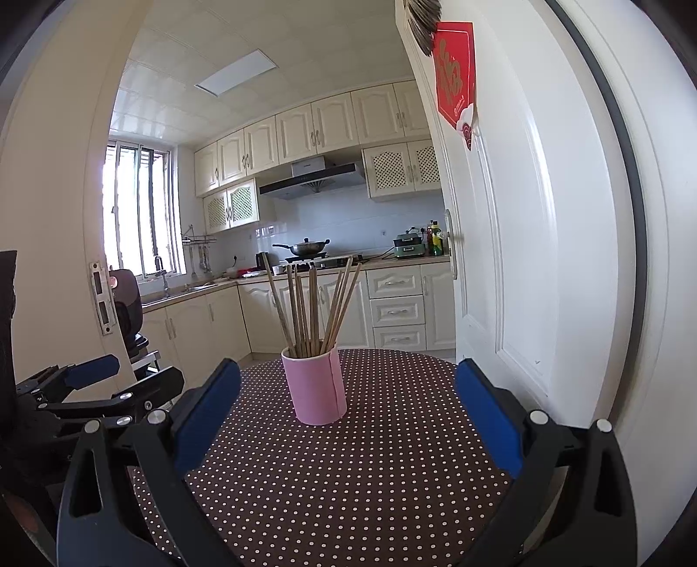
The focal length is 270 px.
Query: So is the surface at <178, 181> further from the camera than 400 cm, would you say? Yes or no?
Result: No.
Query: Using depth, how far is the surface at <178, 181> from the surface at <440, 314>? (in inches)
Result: About 107.3 in.
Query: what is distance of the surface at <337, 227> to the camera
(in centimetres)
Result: About 245.7 cm.
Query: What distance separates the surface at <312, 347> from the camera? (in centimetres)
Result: About 39.0 cm.
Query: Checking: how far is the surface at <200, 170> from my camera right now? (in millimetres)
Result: About 2386 mm.
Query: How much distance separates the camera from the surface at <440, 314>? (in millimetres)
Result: About 1862 mm.
